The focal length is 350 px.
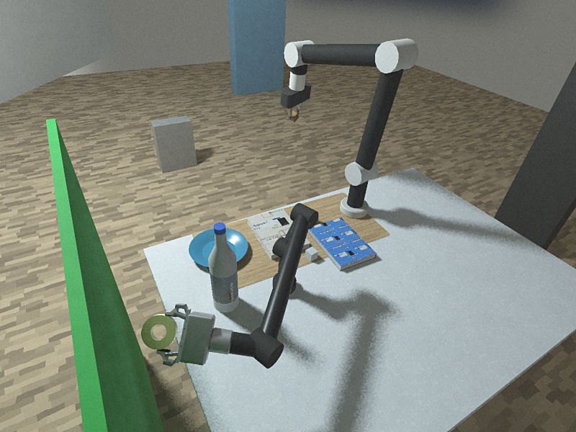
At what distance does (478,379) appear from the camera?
3.012ft

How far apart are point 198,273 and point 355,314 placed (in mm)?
519

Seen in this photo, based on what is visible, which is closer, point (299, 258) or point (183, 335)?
point (183, 335)

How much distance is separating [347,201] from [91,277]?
1.04 m

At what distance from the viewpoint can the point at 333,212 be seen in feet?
4.79

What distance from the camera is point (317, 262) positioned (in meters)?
1.23

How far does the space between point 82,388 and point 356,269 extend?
953mm

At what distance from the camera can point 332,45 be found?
122.9cm

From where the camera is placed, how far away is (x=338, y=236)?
1305 mm

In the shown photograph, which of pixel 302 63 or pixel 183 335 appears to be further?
pixel 302 63

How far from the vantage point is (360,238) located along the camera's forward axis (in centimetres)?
130.1

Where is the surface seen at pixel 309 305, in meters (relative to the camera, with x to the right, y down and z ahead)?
(0.067, 0.275, 1.078)

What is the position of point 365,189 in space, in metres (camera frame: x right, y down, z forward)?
(0.305, -0.106, 1.381)

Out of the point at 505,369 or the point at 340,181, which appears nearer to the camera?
the point at 505,369

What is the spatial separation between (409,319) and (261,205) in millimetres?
1582

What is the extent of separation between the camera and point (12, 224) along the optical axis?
2.20 meters

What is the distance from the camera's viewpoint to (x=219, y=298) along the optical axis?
100.4 centimetres

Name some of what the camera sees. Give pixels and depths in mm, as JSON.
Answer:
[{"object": "bottle", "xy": [223, 272], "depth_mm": 936}, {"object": "book", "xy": [271, 229], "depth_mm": 1316}]
